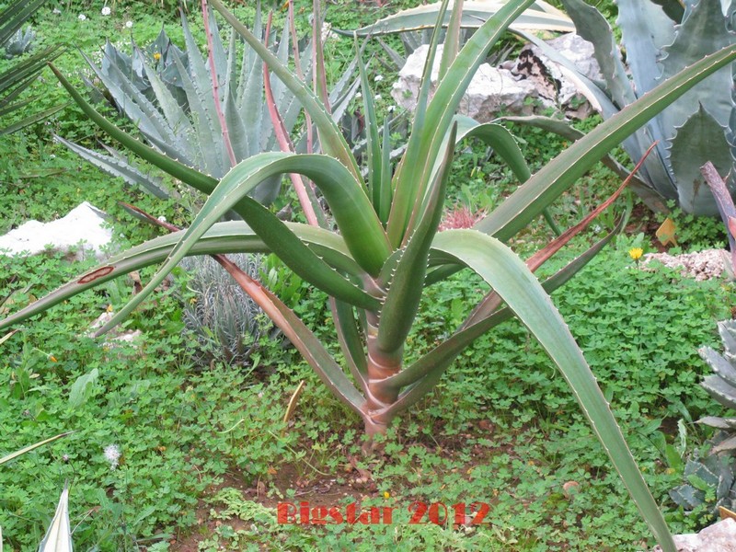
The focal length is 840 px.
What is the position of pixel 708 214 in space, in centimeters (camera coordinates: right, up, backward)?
(151, 27, -372)

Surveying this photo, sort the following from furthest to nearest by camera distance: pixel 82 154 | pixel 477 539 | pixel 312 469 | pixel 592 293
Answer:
pixel 82 154 → pixel 592 293 → pixel 312 469 → pixel 477 539

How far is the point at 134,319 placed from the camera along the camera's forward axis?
3.19m

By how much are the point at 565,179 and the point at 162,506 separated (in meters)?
1.34

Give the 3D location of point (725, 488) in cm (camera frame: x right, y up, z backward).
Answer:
(94, -56, -221)

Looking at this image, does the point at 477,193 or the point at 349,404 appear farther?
the point at 477,193

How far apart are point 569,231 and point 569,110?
277 cm

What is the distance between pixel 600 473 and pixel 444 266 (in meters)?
0.79

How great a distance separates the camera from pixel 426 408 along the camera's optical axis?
2.75 m

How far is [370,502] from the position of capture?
2295mm

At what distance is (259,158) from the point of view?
1.77m

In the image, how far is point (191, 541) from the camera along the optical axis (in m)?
2.26

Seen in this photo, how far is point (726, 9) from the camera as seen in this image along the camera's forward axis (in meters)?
3.65

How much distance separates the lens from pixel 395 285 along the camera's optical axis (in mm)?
2059

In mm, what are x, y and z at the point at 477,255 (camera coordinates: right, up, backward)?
(231, 43, -1765)

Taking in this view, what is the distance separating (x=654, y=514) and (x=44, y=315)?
8.06ft

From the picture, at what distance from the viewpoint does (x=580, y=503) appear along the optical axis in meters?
2.25

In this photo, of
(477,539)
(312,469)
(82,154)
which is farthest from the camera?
(82,154)

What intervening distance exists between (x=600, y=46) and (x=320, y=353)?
6.83ft

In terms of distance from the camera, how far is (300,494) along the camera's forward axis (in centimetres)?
246

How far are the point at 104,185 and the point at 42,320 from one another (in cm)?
135

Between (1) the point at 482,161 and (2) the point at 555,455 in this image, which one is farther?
(1) the point at 482,161

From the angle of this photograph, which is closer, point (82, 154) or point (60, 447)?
point (60, 447)
